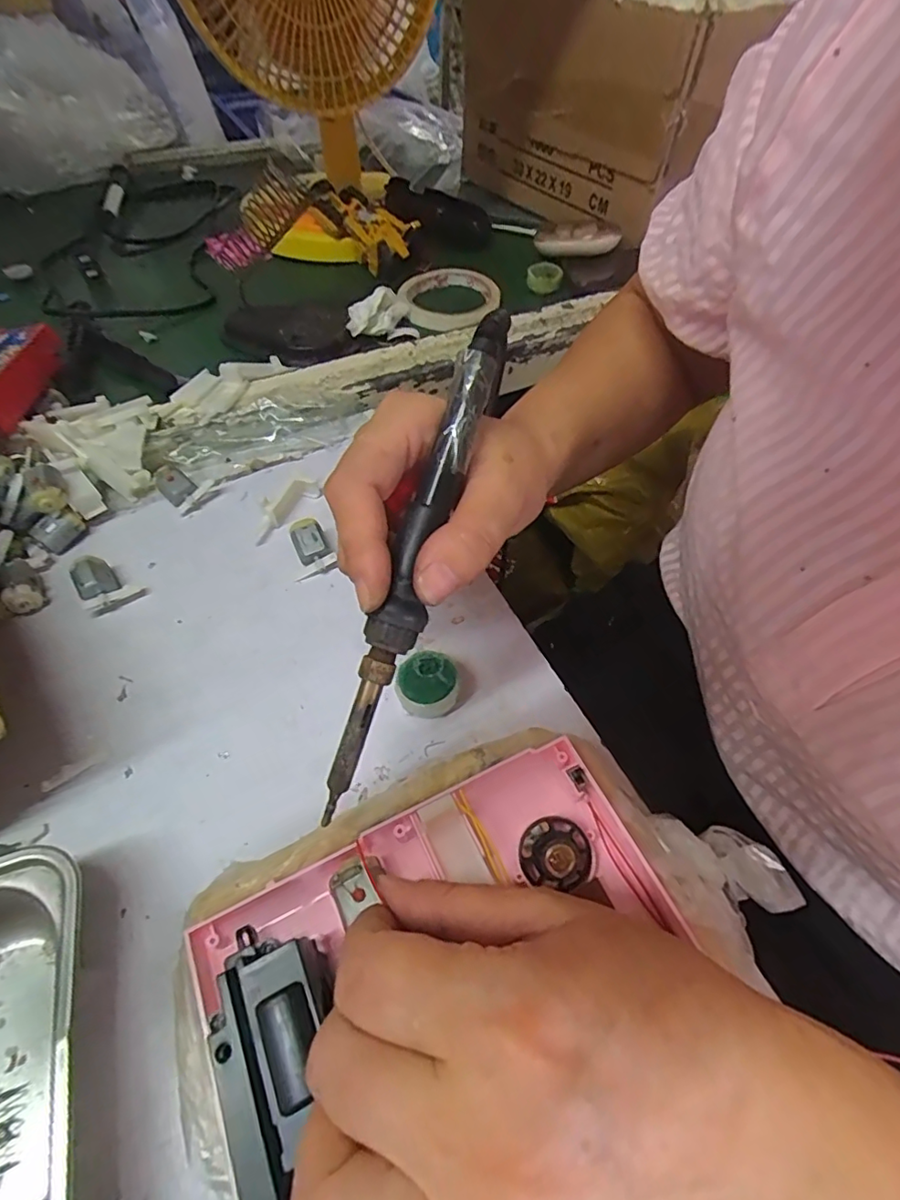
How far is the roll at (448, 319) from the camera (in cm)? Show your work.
Endpoints: (407, 308), (499, 288)
Real size ~ 8.9 cm
Size in the image = sqrt((499 - 407)**2 + (308 - 288)**2) = 94 px
Focal length ~ 540 px
Depth = focal length * real size / size in the image = 540 * 8.9 / 94 = 51.1 cm
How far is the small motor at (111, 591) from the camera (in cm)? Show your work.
Endpoints: (91, 613), (145, 587)
Real size ~ 3.5 cm
Size in the image = sqrt((145 - 91)**2 + (613 - 587)**2) = 60 px
Depth = focal length * real size / size in the image = 540 * 3.5 / 60 = 31.5 cm
